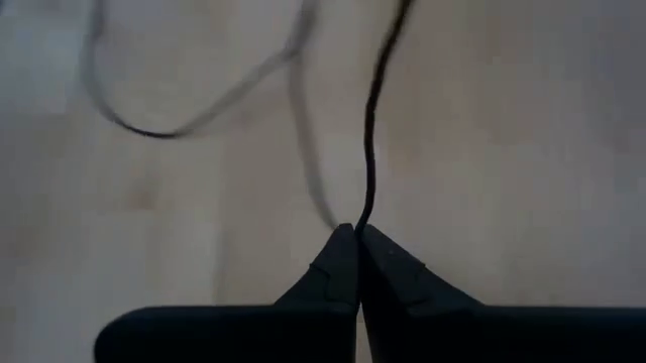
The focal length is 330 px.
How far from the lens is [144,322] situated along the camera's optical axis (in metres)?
0.035

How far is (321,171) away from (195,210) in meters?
0.070

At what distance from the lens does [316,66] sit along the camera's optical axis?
0.181 metres

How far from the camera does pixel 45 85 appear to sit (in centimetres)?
23.8

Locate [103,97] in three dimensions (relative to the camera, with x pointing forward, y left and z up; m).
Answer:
(0.218, 0.148, 0.057)

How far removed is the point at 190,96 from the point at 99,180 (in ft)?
0.245

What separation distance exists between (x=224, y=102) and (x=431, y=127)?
115mm

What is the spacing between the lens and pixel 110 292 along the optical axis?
17.1 cm

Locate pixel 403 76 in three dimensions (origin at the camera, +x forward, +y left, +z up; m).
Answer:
(0.165, -0.039, 0.054)

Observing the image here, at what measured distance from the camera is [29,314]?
18.0 centimetres

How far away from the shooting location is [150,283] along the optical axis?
0.546ft

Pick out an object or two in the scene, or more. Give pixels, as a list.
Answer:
- cord (369, 182)

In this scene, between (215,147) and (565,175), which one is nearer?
(565,175)

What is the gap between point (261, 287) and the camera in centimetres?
15.1

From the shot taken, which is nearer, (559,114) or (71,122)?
(559,114)

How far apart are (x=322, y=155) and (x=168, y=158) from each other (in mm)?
92

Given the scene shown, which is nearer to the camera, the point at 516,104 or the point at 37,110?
the point at 516,104

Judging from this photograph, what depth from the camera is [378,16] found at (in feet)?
0.591
